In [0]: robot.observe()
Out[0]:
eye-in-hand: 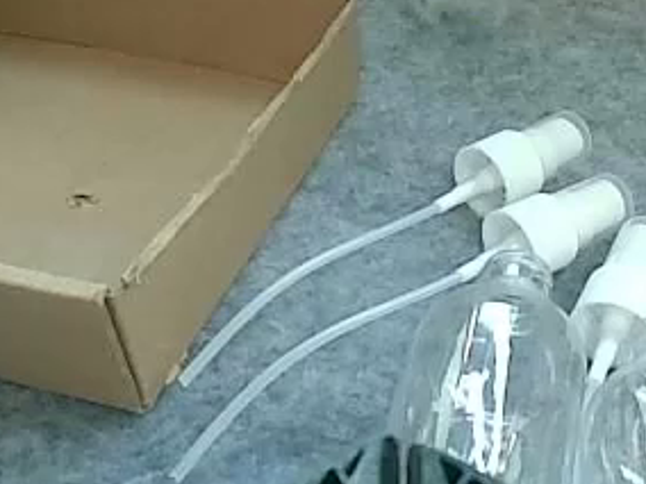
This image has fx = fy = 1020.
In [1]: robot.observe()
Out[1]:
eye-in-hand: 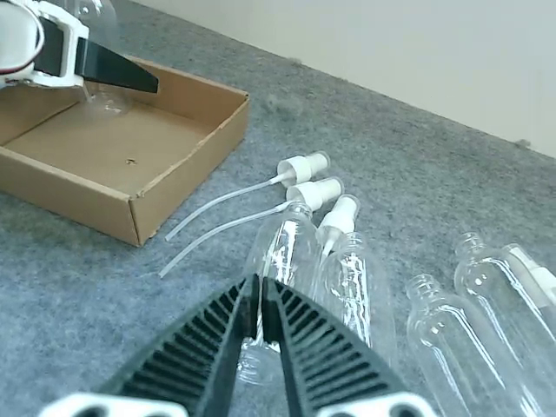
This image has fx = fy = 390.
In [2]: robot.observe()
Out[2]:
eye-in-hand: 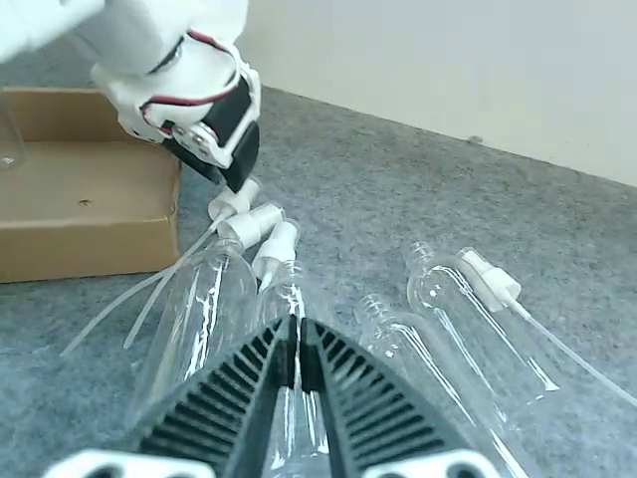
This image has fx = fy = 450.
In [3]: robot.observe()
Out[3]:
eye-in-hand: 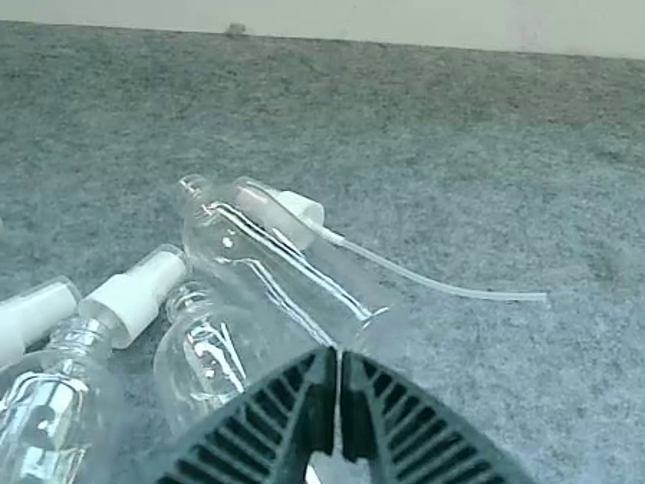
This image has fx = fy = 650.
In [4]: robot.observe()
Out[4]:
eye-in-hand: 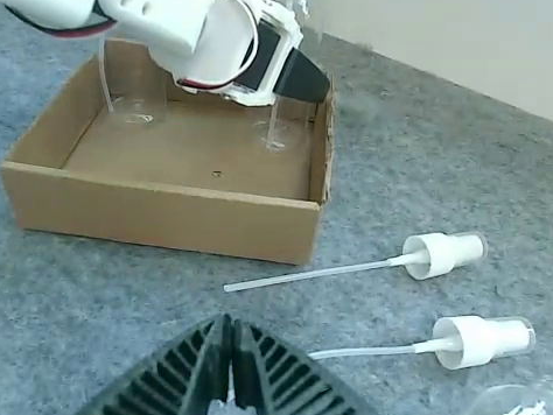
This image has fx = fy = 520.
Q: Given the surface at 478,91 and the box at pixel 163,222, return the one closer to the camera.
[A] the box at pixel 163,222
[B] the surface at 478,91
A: A
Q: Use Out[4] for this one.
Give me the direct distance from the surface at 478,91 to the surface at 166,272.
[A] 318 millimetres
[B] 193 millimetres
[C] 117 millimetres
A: A
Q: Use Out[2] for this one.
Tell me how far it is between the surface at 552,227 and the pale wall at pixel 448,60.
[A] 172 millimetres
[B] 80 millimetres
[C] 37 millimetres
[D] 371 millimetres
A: A
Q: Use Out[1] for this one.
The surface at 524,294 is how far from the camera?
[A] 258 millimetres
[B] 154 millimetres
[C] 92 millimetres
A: A
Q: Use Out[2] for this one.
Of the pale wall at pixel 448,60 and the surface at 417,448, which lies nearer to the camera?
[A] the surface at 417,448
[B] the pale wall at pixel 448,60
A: A
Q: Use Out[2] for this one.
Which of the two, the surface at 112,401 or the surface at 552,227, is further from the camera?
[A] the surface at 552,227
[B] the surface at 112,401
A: A
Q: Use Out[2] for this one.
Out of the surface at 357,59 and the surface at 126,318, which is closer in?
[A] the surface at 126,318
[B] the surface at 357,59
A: A
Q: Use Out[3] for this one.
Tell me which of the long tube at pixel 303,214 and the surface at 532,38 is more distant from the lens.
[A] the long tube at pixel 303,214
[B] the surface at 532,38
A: B
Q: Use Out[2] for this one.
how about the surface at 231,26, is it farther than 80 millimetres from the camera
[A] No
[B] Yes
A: B
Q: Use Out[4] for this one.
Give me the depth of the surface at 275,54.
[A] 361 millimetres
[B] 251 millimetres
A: B
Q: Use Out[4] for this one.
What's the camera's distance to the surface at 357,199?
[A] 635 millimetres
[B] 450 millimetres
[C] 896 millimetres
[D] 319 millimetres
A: D
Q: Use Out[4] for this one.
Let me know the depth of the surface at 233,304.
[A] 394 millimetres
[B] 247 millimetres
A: B
